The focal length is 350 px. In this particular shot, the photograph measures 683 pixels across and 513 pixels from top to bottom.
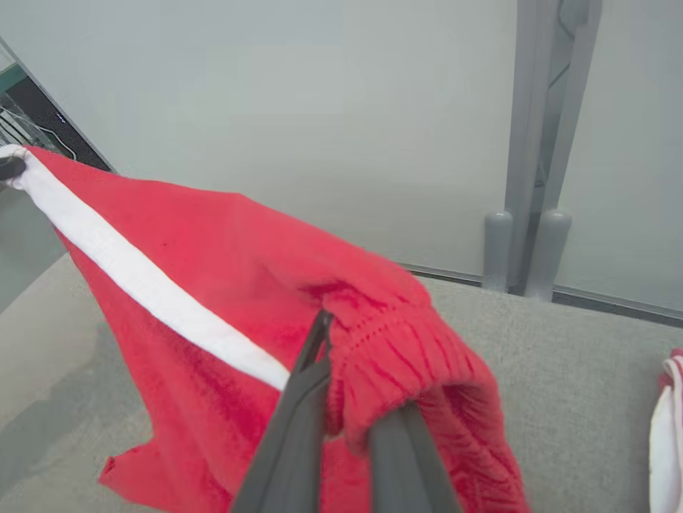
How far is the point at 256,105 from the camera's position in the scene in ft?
1.92

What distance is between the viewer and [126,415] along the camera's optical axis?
29.2cm

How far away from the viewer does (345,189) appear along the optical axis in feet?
2.08

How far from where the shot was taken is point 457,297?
0.29 m

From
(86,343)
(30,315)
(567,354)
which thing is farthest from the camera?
(30,315)

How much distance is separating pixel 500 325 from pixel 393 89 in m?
0.33

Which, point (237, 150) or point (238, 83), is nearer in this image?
point (238, 83)

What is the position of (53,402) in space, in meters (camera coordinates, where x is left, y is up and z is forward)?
(0.290, -0.146, 0.333)

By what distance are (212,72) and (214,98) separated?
4.7 centimetres

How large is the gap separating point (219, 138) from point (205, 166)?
104 millimetres

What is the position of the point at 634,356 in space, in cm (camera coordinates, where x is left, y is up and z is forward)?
(-19.5, -6.6, 22.1)

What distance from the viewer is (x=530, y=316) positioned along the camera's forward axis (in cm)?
26.5

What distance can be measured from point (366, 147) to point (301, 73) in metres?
0.14

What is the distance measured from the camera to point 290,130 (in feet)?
1.94

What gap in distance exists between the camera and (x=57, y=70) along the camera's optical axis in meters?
0.74

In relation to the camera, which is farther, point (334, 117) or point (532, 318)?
point (334, 117)

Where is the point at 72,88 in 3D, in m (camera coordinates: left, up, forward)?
(0.557, 0.347, 0.736)

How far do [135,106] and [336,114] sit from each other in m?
0.46

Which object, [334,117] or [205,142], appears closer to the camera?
[334,117]

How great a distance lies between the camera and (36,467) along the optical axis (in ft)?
0.93

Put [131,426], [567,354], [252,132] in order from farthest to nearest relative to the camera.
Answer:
[252,132] → [131,426] → [567,354]

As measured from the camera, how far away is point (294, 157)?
0.63 m

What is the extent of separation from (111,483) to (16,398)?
0.21 m
